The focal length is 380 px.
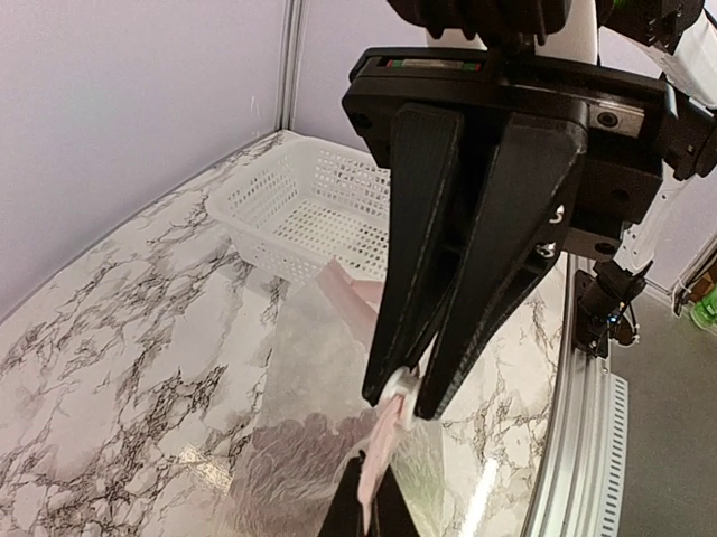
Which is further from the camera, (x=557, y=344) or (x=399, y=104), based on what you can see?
(x=557, y=344)

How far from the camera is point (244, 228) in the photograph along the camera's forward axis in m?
0.429

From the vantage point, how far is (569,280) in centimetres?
63.4

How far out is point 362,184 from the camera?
2.037ft

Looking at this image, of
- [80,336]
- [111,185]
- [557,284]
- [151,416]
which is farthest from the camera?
[557,284]

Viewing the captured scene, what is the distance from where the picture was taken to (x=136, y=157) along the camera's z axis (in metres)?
0.534

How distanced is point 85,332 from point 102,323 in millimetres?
27

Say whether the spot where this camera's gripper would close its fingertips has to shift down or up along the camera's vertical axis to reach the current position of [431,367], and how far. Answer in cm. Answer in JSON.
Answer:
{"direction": "up", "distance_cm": 3.1}

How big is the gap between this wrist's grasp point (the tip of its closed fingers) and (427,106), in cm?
9.9

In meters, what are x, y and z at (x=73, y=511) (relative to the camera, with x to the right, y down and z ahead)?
(-0.293, 0.237, 0.249)

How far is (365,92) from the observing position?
0.102m

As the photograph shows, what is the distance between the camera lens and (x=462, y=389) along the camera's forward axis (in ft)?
1.449

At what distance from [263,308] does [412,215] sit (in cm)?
41.7

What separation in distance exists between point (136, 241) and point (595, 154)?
0.604 metres

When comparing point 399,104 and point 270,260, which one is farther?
point 270,260

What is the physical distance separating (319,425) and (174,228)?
39.2cm

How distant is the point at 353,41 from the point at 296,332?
0.609 m

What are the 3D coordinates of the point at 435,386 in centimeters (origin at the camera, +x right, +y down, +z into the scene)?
(1.7, 2.7, 8.7)

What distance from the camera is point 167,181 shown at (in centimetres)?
62.9

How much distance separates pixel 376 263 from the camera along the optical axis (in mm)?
571

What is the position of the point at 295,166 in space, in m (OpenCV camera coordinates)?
(-0.118, -0.184, 0.610)

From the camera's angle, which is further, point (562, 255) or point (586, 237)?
point (562, 255)

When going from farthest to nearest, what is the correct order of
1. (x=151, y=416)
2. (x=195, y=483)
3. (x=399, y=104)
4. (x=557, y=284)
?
(x=557, y=284) → (x=151, y=416) → (x=195, y=483) → (x=399, y=104)

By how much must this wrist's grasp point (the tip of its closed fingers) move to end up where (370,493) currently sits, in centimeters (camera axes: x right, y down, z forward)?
(0.0, -0.6, -2.0)

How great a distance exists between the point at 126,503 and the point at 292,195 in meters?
0.516

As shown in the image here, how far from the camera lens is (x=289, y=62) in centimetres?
75.7

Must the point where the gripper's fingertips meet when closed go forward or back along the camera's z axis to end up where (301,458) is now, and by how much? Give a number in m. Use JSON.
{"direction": "forward", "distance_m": 0.254}
